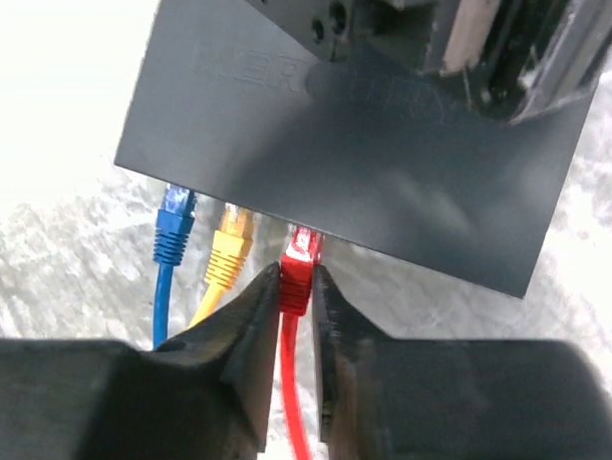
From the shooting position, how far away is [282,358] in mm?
157

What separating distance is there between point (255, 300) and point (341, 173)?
0.05 m

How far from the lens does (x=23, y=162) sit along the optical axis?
0.745ft

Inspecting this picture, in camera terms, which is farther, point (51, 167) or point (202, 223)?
point (51, 167)

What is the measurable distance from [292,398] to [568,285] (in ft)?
0.37

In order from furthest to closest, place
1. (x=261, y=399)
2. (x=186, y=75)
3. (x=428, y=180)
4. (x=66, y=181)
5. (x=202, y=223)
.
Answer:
(x=66, y=181) > (x=202, y=223) > (x=186, y=75) > (x=428, y=180) > (x=261, y=399)

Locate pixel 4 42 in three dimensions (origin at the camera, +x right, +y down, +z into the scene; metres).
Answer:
(-0.174, -0.108, 0.225)

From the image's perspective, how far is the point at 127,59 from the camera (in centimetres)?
19.7

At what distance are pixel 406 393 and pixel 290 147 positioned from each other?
4.27 inches

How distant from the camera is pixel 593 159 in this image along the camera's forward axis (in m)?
0.13

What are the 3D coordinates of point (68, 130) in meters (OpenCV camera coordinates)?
(-0.129, -0.054, 0.213)

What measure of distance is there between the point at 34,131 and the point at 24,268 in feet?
0.27

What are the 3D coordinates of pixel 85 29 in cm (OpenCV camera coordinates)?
(-11.6, -10.5, 20.4)

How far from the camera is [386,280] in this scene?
0.529ft

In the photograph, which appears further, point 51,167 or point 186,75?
point 51,167

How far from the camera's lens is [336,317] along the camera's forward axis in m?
0.09

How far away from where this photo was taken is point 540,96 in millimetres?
46

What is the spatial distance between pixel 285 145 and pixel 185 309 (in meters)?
0.11

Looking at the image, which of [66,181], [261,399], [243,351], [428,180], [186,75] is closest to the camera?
[243,351]

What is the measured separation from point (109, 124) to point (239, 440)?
184mm

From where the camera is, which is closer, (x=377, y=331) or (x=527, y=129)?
(x=377, y=331)

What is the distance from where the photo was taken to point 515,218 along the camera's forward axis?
113mm

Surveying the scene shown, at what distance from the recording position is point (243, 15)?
0.13m
